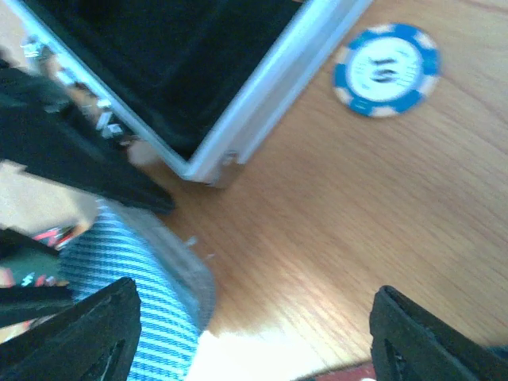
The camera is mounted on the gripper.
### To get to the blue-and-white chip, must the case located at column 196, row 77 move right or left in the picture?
Right

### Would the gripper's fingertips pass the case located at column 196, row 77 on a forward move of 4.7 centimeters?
No

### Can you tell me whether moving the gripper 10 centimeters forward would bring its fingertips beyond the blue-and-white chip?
Yes

